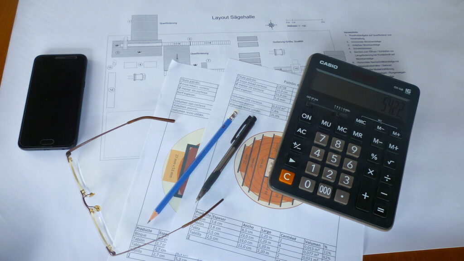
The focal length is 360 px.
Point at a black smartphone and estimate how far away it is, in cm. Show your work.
Pixel: (54, 102)
Opposite edges: (41, 149), (65, 54)
Span in pixels = sqrt((65 - 41)^2 + (149 - 54)^2) = 98 px
Actual span ≈ 14.1 cm
Distance from the camera = focal length * actual span / span in pixels = 360 * 14.1 / 98 = 51.8 cm
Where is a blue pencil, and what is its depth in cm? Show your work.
Pixel: (192, 167)
Opposite edges: (147, 222), (236, 111)
Span in pixels = sqrt((236 - 147)^2 + (222 - 111)^2) = 142 px
Actual span ≈ 19.4 cm
Distance from the camera = focal length * actual span / span in pixels = 360 * 19.4 / 142 = 49.2 cm
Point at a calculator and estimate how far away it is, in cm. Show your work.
Pixel: (346, 141)
Opposite edges: (340, 215), (351, 64)
Span in pixels = sqrt((351 - 340)^2 + (215 - 64)^2) = 151 px
Actual span ≈ 19.5 cm
Distance from the camera = focal length * actual span / span in pixels = 360 * 19.5 / 151 = 46.5 cm
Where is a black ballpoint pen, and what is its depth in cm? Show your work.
Pixel: (228, 154)
Opposite edges: (196, 201), (253, 116)
Span in pixels = sqrt((253 - 196)^2 + (201 - 116)^2) = 102 px
Actual span ≈ 14.3 cm
Distance from the camera = focal length * actual span / span in pixels = 360 * 14.3 / 102 = 50.5 cm
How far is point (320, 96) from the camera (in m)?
0.481
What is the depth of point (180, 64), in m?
0.550
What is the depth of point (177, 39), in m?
0.573
